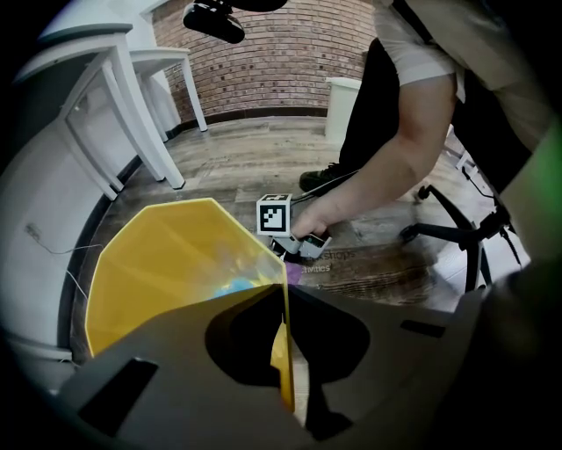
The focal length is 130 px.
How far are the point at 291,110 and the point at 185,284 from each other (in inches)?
60.20

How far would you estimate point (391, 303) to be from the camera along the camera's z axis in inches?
11.06

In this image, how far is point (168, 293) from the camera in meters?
0.147

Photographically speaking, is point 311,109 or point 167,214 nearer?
point 167,214

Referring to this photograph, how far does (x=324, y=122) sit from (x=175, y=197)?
130.5 centimetres

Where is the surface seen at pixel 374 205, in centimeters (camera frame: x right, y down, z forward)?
(16.8, -3.1, 21.0)

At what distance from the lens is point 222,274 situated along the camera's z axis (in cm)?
21.0

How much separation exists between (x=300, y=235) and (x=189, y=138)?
4.454ft

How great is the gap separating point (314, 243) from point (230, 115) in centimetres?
149.8

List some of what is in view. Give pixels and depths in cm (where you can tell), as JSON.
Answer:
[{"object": "white bin", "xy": [344, 106], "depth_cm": 60.9}, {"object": "thin yellow wall", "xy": [283, 352]}]

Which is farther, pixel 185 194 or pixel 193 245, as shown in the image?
pixel 185 194

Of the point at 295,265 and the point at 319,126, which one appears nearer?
the point at 295,265

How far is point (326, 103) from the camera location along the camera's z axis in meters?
1.020

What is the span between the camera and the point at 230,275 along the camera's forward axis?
0.214m

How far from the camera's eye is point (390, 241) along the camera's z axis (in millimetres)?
387

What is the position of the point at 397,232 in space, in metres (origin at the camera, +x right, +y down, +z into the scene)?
(0.436, 0.038, 0.404)

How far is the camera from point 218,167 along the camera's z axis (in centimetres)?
63.8

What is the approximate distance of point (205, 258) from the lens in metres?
0.184
